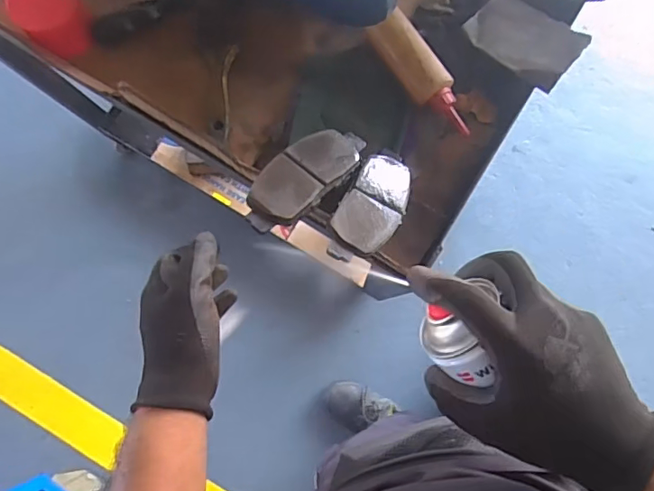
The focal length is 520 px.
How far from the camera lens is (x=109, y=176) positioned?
1438 millimetres

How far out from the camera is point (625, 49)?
141.4cm

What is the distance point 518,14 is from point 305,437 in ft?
3.657

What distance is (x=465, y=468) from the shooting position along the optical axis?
471mm

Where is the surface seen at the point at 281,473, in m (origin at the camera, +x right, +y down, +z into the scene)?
(-0.112, 0.573, 1.314)

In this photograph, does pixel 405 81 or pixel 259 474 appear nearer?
pixel 405 81

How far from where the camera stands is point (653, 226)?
4.141 feet

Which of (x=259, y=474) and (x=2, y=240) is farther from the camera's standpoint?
(x=2, y=240)

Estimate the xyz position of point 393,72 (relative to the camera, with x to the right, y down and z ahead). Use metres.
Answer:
(0.070, -0.180, 0.534)

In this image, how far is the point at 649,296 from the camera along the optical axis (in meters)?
1.237

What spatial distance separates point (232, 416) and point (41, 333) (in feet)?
1.838

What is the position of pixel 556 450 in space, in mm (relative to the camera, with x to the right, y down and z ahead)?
(132, 118, 288)

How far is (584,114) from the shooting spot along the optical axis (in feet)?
4.484

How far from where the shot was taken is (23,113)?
1.457 metres

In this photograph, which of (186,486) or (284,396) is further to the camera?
(284,396)

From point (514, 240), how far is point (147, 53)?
1022 millimetres

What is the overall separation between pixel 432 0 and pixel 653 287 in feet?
3.436

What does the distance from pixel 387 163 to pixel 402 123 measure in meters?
0.056

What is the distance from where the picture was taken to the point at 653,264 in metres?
1.246

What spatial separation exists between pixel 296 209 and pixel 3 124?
136.8 cm

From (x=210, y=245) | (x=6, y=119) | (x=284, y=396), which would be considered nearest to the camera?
(x=210, y=245)

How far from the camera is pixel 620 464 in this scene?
10.63 inches

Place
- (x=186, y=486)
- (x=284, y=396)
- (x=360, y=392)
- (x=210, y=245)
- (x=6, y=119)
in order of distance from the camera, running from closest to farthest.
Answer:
(x=186, y=486)
(x=210, y=245)
(x=360, y=392)
(x=284, y=396)
(x=6, y=119)
